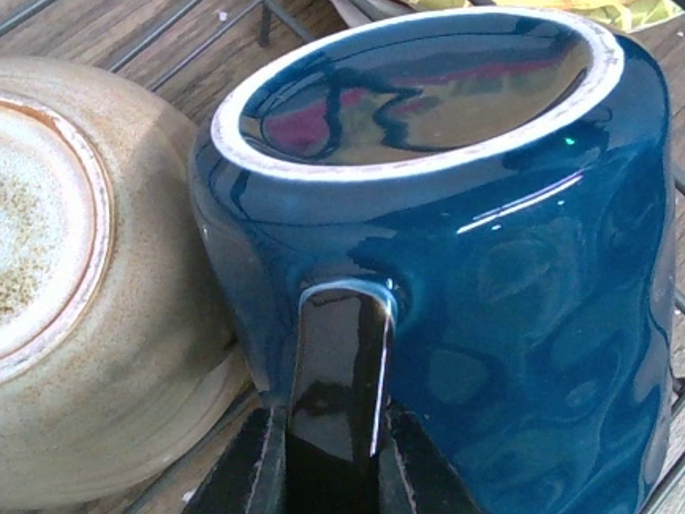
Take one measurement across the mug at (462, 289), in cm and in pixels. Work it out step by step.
Actual span ~ 7.2 cm
Edge pixels: (223, 289), (671, 289)
Apparent span = 671 - 223 = 448 px
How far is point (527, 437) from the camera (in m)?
0.10
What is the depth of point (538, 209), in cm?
8.1
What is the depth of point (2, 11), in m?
0.23
